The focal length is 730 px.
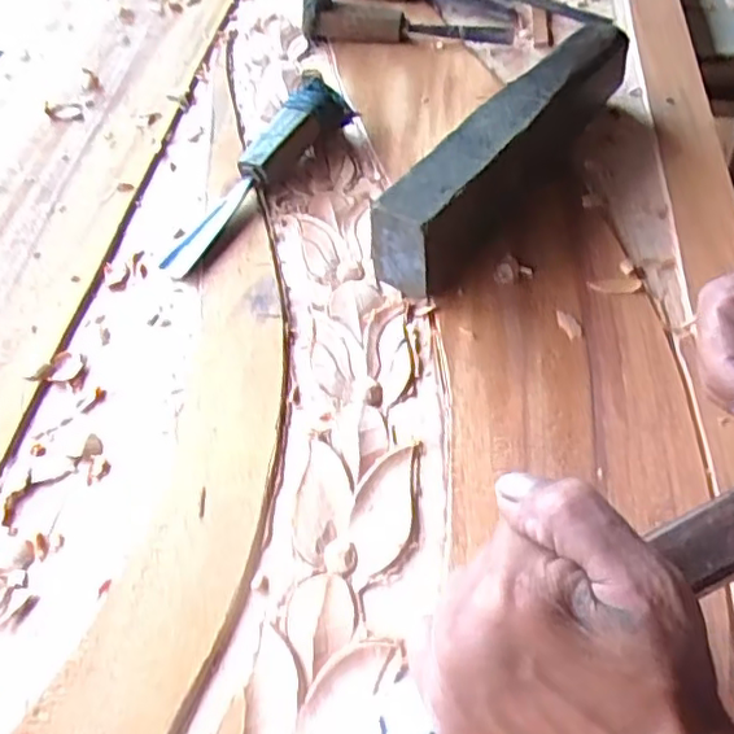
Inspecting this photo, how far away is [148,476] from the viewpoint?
374 millimetres

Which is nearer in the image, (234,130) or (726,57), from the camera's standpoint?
(234,130)

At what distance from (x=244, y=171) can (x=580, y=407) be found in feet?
0.899

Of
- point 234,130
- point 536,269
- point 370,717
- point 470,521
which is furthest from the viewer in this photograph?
point 234,130

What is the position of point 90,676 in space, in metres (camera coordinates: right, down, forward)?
(-0.118, 0.132, 0.311)

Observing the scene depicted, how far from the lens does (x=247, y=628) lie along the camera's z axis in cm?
32.3

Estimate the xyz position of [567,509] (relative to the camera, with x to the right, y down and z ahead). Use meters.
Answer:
(0.066, 0.046, 0.238)

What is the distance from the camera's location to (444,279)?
1.445 feet

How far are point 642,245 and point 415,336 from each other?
0.165 m

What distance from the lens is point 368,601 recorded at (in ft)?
1.080

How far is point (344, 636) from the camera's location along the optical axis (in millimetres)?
318

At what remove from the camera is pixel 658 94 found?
0.555 metres

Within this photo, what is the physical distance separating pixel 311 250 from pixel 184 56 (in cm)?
27.1

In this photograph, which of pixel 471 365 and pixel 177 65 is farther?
pixel 177 65

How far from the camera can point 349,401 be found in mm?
397

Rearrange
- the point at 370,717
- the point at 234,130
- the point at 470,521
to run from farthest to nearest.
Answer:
the point at 234,130 > the point at 470,521 > the point at 370,717

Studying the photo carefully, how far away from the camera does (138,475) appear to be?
37.5 cm

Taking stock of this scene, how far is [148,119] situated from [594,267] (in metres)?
0.355

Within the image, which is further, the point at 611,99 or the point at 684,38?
the point at 684,38

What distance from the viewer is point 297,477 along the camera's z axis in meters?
0.368

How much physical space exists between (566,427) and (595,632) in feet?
0.525

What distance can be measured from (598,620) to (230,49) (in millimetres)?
568

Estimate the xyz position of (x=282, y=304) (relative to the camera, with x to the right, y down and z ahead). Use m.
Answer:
(-0.051, -0.038, 0.440)
